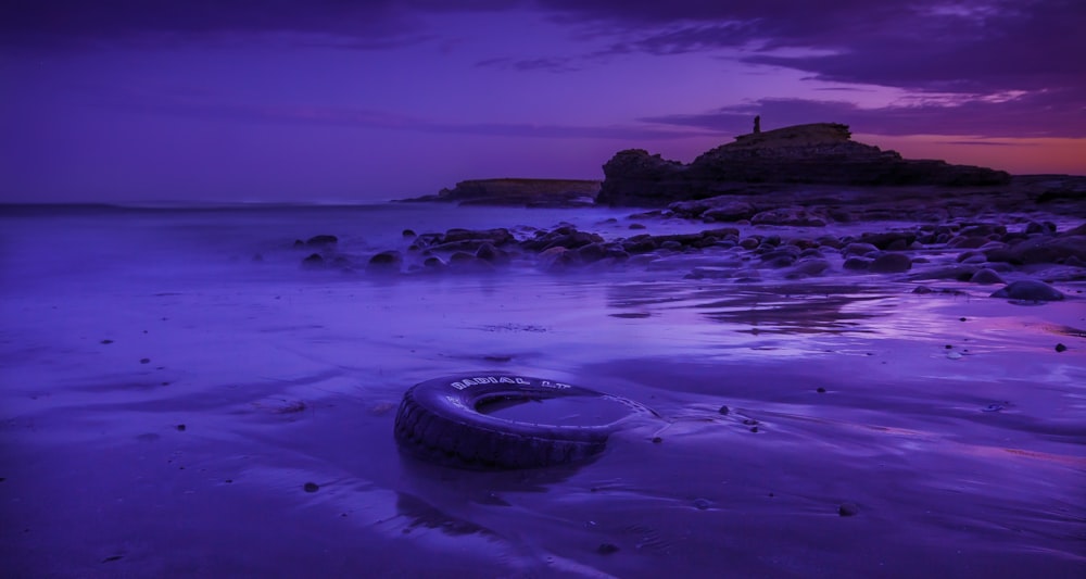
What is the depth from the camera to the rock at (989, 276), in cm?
658.6
